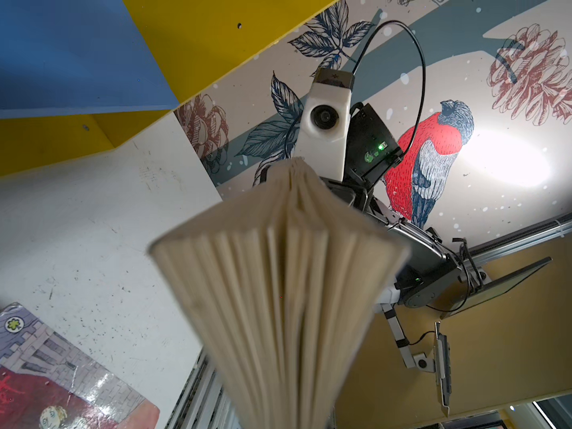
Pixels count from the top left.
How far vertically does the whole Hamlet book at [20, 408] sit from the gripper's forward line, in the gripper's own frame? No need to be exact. 14 centimeters down.
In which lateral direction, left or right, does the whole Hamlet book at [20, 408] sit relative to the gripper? Left.
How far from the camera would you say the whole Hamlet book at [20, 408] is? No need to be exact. 23 centimeters.
